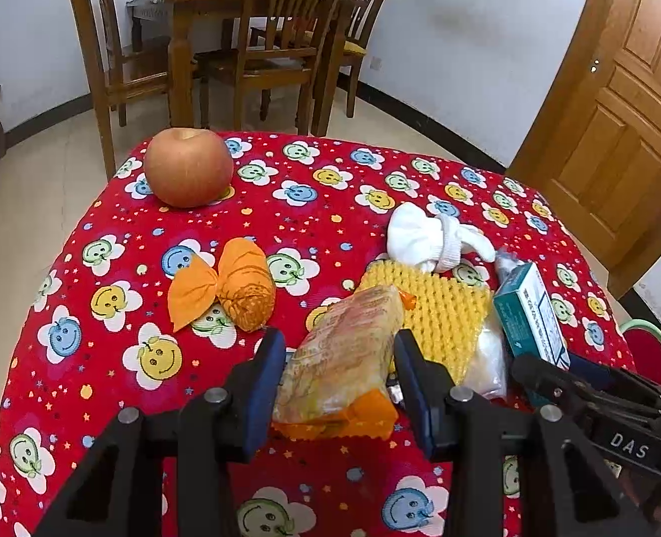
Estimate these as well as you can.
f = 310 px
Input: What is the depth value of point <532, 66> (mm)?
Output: 1030mm
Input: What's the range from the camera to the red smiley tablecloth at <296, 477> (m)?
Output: 0.128m
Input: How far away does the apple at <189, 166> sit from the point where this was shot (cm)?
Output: 20.5cm
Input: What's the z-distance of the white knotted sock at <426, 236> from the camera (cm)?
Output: 20.9cm
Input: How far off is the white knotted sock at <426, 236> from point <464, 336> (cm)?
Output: 8.0cm
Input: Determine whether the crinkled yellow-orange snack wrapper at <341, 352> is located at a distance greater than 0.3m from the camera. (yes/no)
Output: no
